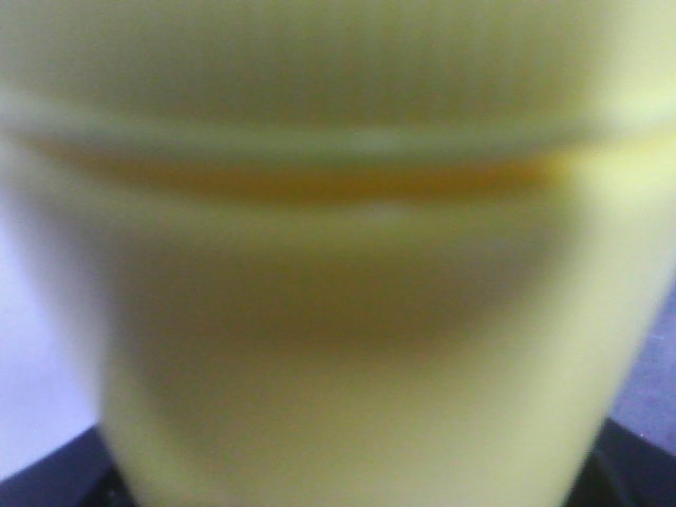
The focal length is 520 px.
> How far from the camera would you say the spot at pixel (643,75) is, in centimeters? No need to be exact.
The spot at pixel (643,75) sits about 21 centimeters away.
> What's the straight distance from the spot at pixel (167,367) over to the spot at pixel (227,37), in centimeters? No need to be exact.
Looks like 13 centimeters.
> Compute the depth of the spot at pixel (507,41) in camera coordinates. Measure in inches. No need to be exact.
8 inches or so.
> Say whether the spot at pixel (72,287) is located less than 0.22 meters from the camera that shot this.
Yes.
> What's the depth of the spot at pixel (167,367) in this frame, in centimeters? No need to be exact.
10 centimeters.
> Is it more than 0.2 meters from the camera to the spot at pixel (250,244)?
No.
